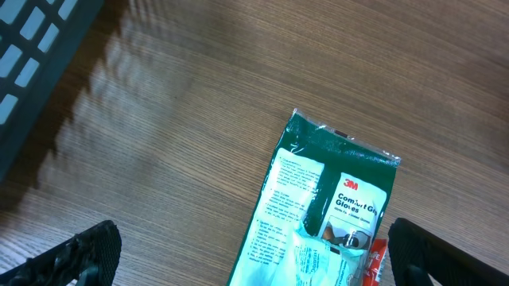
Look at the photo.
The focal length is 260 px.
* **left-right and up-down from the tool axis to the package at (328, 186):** right 7.6 centimetres; down 8.6 centimetres
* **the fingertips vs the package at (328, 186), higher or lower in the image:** lower
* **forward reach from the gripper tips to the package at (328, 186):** 15.2 centimetres
